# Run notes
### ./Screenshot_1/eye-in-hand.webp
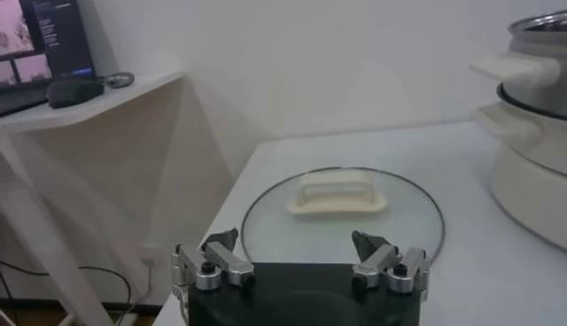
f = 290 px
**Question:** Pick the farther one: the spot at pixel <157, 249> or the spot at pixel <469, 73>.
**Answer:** Looks like the spot at pixel <157, 249>.

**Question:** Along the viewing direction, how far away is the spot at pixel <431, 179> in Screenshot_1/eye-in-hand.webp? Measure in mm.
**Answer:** About 472 millimeters.

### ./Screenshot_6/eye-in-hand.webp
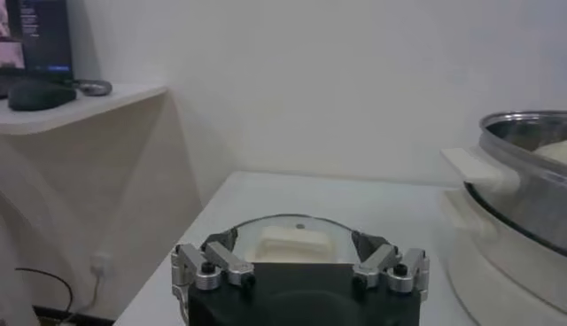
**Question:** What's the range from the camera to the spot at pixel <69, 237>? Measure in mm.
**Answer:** The camera is 997 millimeters from the spot at pixel <69, 237>.

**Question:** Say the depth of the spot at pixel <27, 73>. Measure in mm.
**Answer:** It's about 699 millimeters away.

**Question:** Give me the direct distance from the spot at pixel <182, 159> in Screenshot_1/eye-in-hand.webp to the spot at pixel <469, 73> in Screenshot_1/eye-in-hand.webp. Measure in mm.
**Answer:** Around 752 millimeters.

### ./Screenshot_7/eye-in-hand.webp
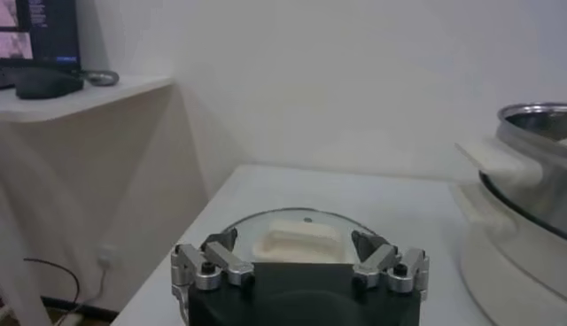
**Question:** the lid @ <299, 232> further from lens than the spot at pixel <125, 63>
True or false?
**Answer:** False

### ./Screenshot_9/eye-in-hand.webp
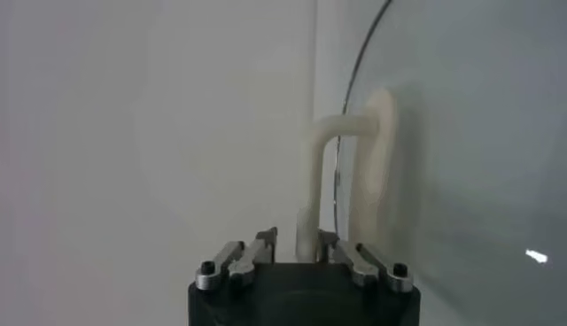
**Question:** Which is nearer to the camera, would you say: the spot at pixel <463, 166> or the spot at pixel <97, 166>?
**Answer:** the spot at pixel <463, 166>

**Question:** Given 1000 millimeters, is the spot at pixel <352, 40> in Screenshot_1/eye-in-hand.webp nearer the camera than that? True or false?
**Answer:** True

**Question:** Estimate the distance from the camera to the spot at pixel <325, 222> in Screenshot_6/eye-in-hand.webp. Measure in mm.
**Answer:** 526 millimeters or so.

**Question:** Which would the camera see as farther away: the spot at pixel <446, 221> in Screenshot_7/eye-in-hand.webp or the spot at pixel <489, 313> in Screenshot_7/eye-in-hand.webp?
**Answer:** The spot at pixel <446, 221> in Screenshot_7/eye-in-hand.webp lies farther out.

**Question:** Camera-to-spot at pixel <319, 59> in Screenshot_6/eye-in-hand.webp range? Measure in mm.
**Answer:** Somewhere near 611 millimeters.

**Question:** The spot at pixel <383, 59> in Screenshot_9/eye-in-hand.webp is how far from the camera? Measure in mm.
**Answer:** Somewhere near 217 millimeters.

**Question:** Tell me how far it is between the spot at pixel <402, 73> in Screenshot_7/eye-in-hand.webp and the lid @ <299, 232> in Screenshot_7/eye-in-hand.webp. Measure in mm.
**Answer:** Best guess: 405 millimeters.

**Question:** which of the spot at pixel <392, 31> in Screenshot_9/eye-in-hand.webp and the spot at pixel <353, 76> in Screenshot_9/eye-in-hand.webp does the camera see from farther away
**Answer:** Probably the spot at pixel <353, 76> in Screenshot_9/eye-in-hand.webp.

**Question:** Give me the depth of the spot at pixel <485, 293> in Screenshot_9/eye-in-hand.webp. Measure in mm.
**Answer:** 122 millimeters or so.

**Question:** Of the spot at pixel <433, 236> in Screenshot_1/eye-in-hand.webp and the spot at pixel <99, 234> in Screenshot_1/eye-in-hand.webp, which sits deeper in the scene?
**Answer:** The spot at pixel <99, 234> in Screenshot_1/eye-in-hand.webp, by depth.

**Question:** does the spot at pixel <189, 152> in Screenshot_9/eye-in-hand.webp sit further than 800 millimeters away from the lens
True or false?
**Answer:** False

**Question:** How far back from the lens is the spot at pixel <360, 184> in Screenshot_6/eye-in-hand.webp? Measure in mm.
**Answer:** It's about 656 millimeters away.

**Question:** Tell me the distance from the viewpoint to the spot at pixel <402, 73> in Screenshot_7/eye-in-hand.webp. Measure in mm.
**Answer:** Close to 586 millimeters.

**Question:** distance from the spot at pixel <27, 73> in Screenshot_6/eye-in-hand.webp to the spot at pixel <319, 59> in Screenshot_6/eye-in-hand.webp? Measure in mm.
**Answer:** They're about 703 millimeters apart.

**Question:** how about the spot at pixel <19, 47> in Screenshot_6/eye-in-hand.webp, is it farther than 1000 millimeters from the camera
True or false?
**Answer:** False

